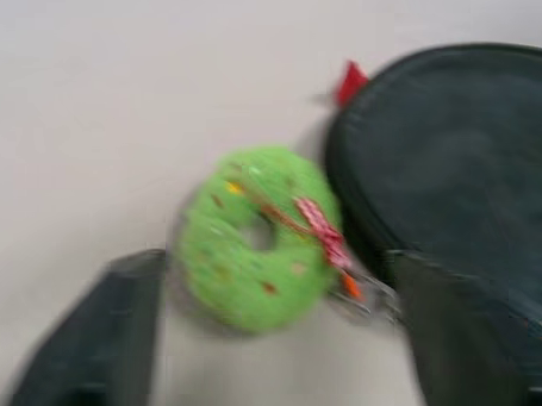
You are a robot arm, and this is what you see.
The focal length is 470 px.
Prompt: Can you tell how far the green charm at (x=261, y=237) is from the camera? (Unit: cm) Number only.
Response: 18.4

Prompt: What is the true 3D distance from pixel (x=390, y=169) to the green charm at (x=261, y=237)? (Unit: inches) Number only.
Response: 2.5

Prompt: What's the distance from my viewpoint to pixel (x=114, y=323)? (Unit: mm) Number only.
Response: 71

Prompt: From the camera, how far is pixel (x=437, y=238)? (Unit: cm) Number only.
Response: 17.9

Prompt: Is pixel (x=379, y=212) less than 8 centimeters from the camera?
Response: nope

